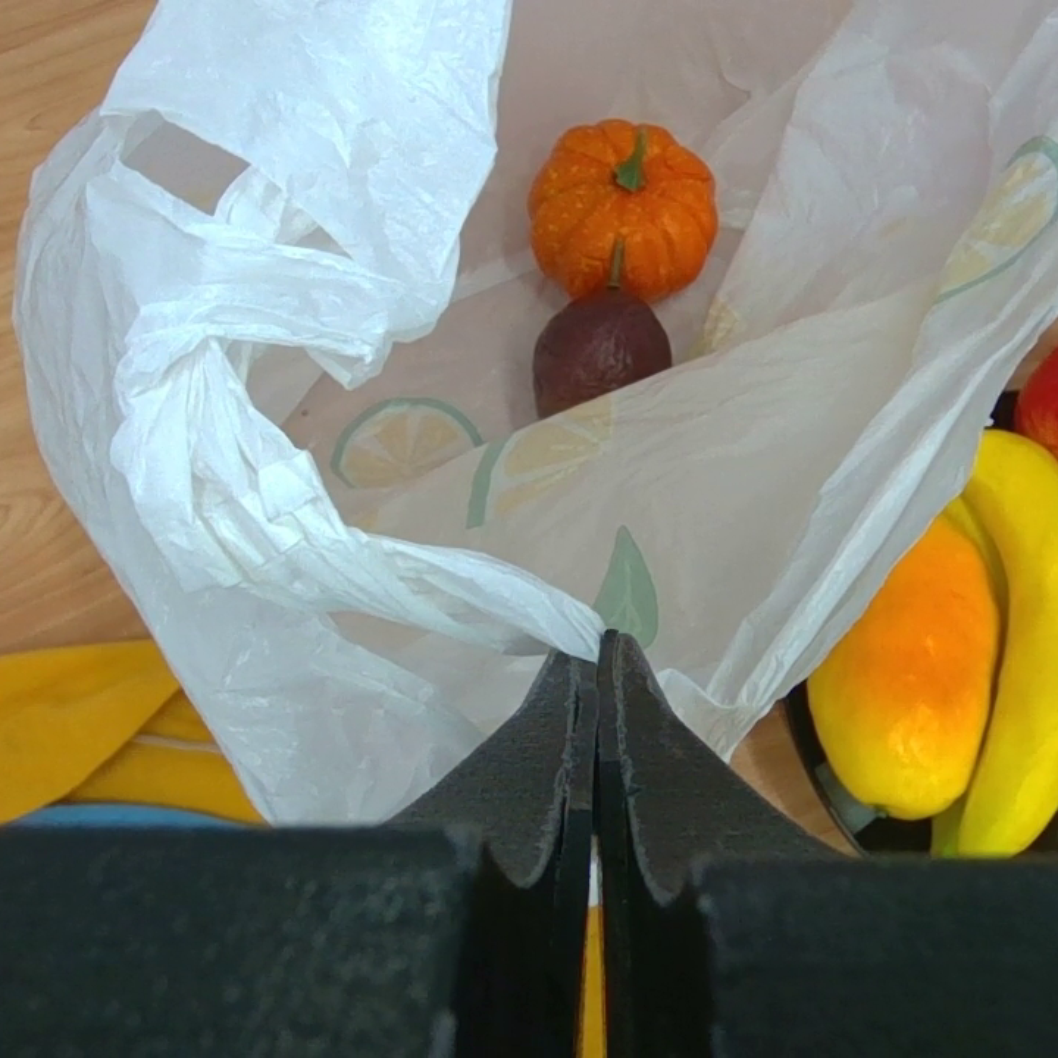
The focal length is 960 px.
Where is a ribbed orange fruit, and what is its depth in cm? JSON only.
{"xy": [622, 203], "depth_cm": 38.6}
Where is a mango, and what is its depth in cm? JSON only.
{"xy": [910, 661], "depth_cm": 32.1}
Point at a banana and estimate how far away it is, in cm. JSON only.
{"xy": [1042, 639], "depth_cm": 31.8}
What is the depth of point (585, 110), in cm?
44.1
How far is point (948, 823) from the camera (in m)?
0.328
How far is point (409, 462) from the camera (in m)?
0.409
